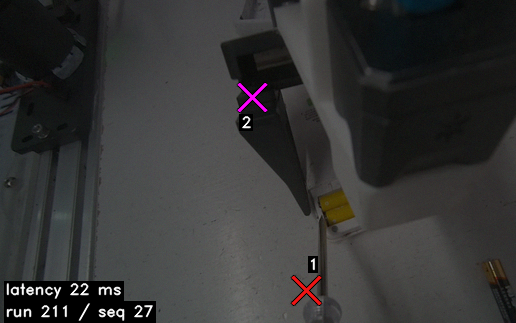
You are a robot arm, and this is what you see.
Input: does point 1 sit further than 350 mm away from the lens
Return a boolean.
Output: false
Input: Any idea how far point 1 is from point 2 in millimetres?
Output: about 116 mm
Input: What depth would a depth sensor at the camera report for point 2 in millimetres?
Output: about 141 mm
